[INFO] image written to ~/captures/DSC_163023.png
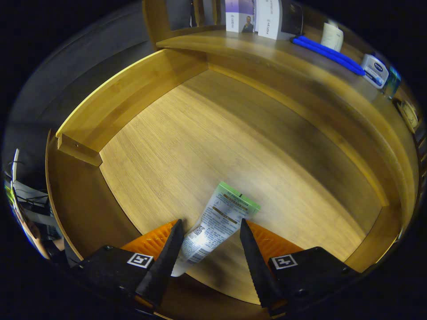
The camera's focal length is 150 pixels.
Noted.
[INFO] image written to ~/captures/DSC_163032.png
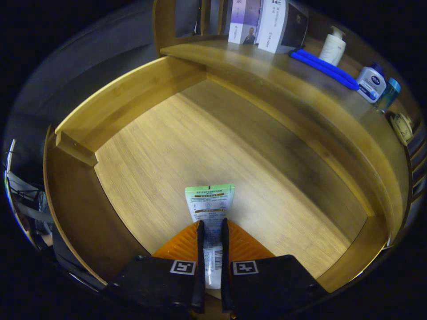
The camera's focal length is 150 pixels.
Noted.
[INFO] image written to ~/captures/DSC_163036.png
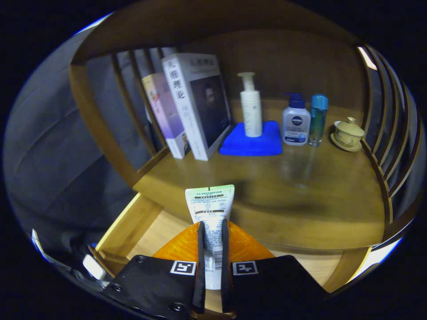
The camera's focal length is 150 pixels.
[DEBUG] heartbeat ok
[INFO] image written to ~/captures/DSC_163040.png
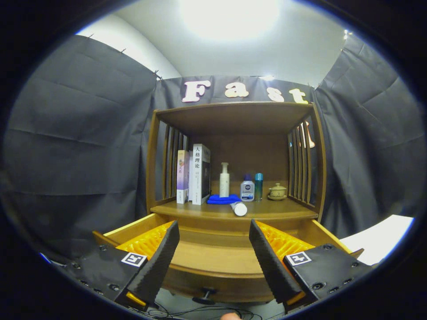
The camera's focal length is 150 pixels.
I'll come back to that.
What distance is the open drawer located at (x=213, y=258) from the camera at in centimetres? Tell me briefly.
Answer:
Looks like 29.3 cm.
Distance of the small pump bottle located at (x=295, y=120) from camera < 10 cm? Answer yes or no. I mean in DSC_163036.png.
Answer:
no
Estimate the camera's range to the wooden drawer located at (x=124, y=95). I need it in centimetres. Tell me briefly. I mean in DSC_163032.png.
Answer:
Depth: 17.2 cm.
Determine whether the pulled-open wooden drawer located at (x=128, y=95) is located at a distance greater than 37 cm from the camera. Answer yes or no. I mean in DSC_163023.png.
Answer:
no
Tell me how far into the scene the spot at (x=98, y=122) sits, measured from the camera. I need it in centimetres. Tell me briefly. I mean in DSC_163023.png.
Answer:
The depth is 16.3 cm.
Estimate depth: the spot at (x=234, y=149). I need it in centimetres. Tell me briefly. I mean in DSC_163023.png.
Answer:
The spot at (x=234, y=149) sits about 17.6 cm away.
